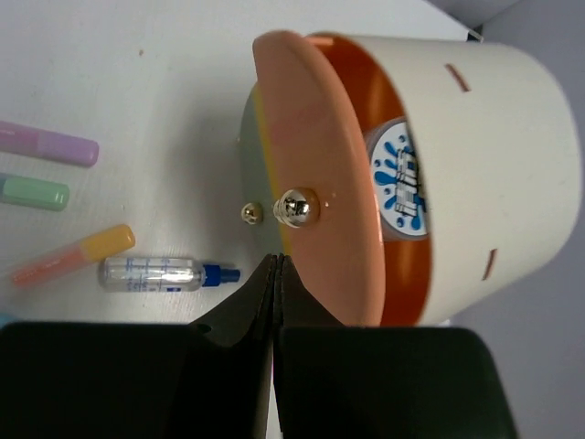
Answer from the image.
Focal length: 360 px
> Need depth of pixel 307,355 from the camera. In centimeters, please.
3.2 centimeters
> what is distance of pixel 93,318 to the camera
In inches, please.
13.0 inches
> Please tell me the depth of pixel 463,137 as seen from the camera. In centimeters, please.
19.4 centimeters
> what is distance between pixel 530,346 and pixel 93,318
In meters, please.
0.507 meters
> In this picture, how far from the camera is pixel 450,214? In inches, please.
7.3 inches
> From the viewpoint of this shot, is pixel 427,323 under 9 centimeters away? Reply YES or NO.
NO
